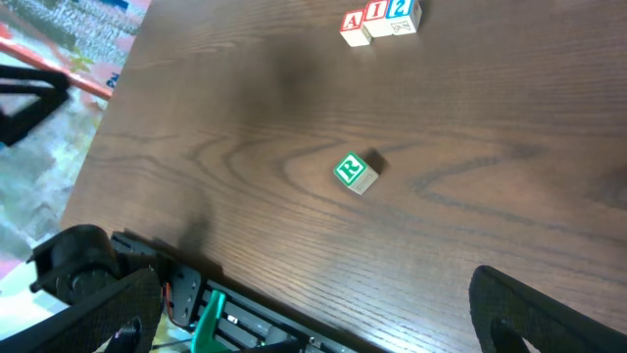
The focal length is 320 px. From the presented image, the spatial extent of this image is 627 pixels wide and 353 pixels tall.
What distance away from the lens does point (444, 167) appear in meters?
0.308

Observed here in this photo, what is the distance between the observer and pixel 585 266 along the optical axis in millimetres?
229

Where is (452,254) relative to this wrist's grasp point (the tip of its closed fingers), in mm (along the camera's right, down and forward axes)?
(126, 35, 186)

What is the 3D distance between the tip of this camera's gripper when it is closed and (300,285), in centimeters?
27.8

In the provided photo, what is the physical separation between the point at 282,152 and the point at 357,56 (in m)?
0.160

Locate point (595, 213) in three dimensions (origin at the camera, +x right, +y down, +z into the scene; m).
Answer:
(0.212, 0.028, 0.235)

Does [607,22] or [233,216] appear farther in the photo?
[233,216]

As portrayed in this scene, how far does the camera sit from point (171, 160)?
23.32 inches

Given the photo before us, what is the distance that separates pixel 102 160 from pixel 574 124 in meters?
0.894

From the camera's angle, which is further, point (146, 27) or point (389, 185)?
point (146, 27)

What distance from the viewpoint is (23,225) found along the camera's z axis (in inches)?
37.47

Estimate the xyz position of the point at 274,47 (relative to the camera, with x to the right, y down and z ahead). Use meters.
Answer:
(-0.058, -0.208, 0.516)

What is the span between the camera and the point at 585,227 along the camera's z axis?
0.235 meters

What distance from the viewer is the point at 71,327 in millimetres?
62

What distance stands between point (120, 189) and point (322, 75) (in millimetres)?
515

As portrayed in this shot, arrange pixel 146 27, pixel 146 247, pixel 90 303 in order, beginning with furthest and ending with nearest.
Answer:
pixel 146 27 → pixel 146 247 → pixel 90 303

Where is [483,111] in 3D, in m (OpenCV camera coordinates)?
(0.165, -0.061, 0.302)

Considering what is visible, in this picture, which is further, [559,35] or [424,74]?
[424,74]

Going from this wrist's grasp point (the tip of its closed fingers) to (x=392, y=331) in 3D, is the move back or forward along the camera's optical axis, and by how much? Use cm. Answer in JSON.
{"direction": "forward", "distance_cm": 19.4}

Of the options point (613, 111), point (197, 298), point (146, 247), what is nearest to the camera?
point (613, 111)

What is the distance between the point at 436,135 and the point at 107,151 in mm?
773

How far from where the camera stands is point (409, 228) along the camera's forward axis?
0.309m

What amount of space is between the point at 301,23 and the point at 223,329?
45.0cm

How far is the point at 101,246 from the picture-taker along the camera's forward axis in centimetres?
37.6

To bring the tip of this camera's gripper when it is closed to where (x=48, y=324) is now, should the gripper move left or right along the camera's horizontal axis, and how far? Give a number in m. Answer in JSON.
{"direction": "left", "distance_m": 0.052}

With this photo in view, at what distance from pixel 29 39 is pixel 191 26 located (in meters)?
0.625

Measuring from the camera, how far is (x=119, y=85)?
862mm
